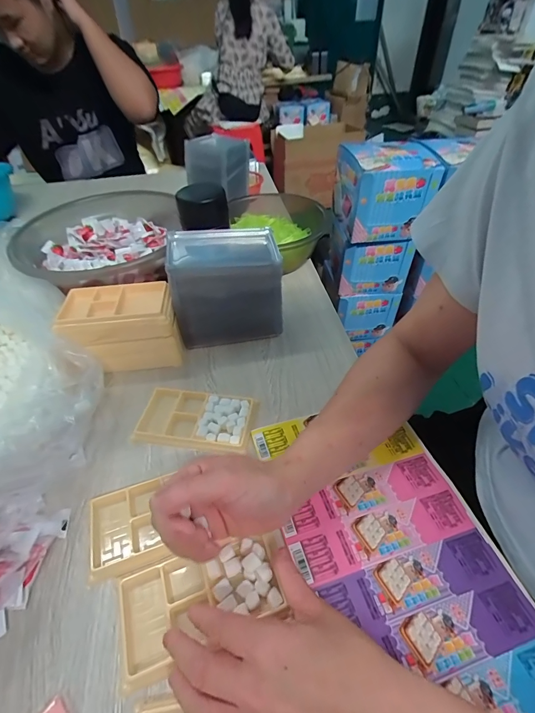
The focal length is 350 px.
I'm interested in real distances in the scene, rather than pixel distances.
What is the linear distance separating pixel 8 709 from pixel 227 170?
775 mm

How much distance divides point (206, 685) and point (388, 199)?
0.701m

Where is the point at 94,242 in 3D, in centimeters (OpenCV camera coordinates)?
(-31.8, -21.1, 65.0)

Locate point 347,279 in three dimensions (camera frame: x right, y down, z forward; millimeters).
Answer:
(173, -167, 769)

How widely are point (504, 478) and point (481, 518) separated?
0.147 feet

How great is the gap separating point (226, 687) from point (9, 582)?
0.704 feet

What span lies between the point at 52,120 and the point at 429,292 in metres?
1.341

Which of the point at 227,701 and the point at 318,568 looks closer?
the point at 227,701

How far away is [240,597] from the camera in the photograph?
11.33 inches

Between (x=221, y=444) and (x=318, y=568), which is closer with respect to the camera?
(x=318, y=568)

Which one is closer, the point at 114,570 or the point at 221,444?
the point at 114,570

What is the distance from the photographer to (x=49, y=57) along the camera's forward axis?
3.596 feet

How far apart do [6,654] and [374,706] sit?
0.916ft

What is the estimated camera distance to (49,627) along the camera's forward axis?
288 mm

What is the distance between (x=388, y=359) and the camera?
0.348 meters

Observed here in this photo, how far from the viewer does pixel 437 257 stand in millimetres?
299

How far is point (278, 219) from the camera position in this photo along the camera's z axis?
2.397 ft

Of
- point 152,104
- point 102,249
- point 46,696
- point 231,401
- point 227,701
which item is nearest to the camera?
point 227,701

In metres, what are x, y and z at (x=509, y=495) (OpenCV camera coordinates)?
(0.218, 0.126, 0.318)

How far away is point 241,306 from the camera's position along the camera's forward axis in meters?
0.467

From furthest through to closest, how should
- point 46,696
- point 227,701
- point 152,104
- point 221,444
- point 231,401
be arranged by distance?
point 152,104
point 231,401
point 221,444
point 46,696
point 227,701

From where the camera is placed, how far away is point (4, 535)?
12.38 inches

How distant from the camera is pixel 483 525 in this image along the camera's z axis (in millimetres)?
328
